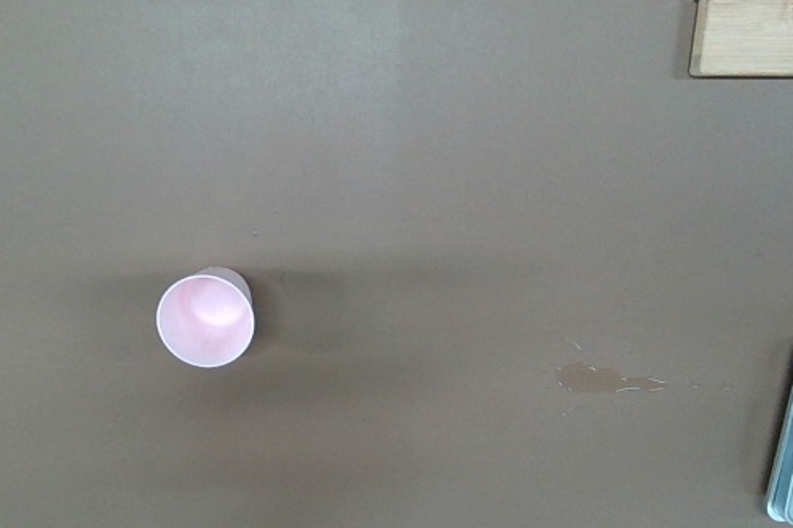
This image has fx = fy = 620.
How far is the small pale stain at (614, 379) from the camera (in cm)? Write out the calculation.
Physical size: about 10.9 cm
Edges: (557, 375), (663, 384)
Apparent size = sqrt((663 - 557)^2 + (384 - 375)^2) = 106 px
Distance = focal length * physical size / apparent size = 620 * 10.9 / 106 = 63.8 cm
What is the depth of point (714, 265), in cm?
57.5
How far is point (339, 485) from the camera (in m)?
0.628
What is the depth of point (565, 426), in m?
0.618
